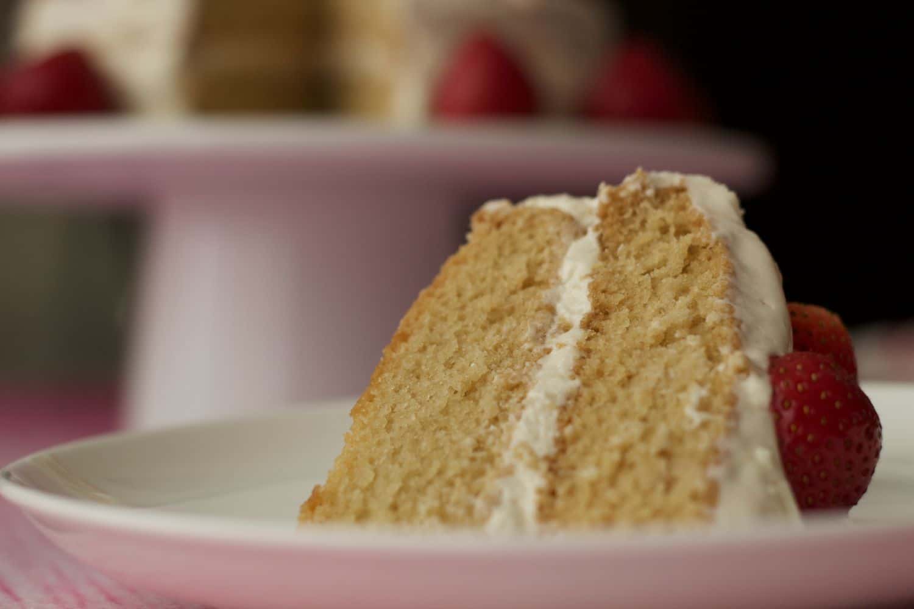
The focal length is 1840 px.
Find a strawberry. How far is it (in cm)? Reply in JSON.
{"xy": [824, 430], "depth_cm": 35.2}
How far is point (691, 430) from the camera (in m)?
0.35
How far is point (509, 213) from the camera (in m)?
0.44
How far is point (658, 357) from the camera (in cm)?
37.7
